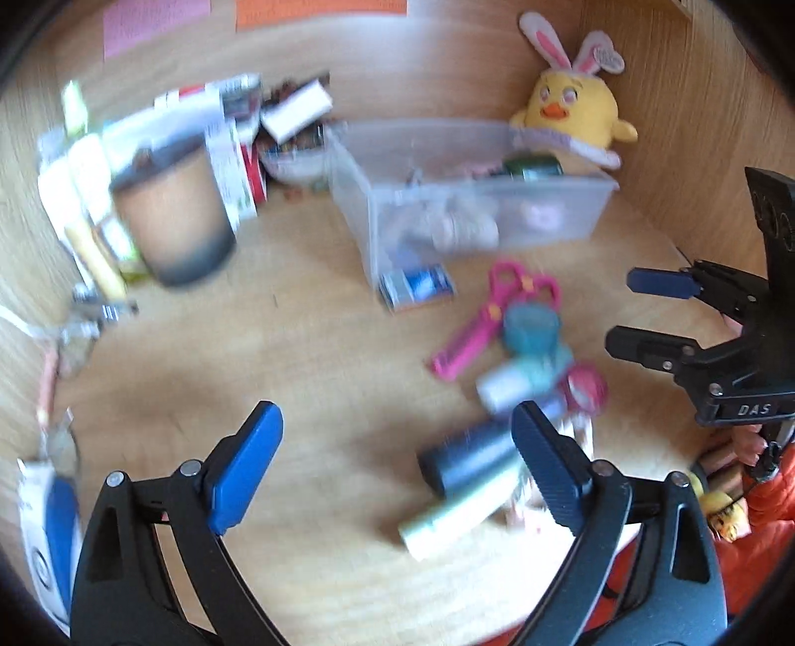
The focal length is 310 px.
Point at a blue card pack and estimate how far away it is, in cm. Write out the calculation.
Location: (417, 288)
Endpoints: (378, 294), (450, 278)
Size in the image = sqrt((450 - 378)^2 + (294 - 278)^2) = 74 px
Actual size: about 5.4 cm
Distance = focal length * actual size / size in the image = 310 * 5.4 / 74 = 22.6 cm
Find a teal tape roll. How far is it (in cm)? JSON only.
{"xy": [531, 328], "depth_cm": 17.3}
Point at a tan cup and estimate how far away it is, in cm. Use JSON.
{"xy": [174, 213], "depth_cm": 16.8}
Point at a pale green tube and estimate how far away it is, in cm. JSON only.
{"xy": [447, 522], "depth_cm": 11.2}
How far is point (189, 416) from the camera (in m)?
0.152
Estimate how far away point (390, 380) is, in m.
0.176
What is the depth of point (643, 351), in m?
0.113
